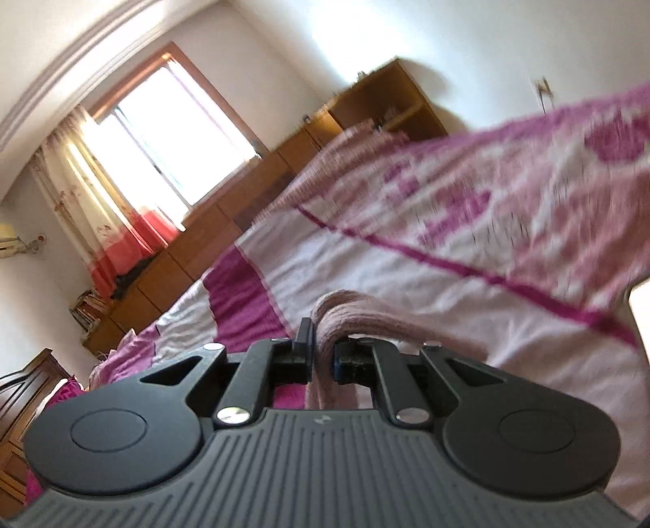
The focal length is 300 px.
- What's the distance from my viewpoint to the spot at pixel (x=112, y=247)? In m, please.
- approximately 2.061 m
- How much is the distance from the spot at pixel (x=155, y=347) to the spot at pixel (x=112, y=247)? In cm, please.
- approximately 171.8 cm
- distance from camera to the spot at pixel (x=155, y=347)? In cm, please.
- approximately 87.2 cm
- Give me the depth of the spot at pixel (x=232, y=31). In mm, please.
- approximately 2348 mm
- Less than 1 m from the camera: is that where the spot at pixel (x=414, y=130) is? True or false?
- false
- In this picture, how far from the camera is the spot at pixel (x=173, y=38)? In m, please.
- approximately 2.170 m
